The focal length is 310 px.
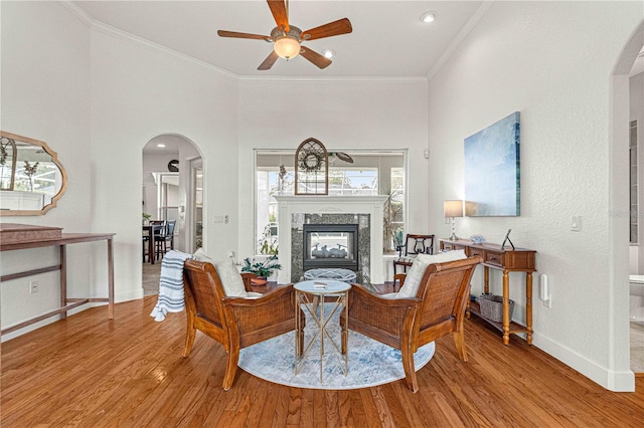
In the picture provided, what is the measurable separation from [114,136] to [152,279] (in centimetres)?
259

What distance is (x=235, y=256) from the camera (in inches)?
210

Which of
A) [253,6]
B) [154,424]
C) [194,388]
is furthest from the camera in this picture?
[253,6]

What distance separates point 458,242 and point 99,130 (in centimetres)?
462

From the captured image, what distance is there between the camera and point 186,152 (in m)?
6.57

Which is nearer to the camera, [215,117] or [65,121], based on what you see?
[65,121]

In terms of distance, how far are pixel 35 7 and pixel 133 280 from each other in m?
3.22

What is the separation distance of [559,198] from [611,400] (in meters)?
1.40

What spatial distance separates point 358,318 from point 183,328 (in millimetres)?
1925

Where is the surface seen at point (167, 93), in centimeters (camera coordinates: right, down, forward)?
(-227, -176, 458)

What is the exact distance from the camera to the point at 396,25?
3873mm

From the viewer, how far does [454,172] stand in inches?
173

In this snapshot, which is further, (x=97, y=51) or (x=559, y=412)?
(x=97, y=51)

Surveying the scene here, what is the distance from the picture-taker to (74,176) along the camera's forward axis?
3660 millimetres

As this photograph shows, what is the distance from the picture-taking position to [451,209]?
12.9 ft

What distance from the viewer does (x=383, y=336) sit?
2254 mm

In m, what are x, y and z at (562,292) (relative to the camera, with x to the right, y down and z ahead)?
(1.90, 0.62, 2.46)

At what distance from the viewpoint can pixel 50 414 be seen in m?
1.83

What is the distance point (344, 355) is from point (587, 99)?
2.61 m

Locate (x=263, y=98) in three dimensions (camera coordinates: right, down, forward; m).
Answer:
(-1.03, -2.01, 5.44)

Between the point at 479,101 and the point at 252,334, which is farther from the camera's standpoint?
the point at 479,101

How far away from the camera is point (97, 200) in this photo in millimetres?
3994

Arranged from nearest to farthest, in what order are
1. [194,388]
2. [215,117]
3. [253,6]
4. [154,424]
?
[154,424]
[194,388]
[253,6]
[215,117]
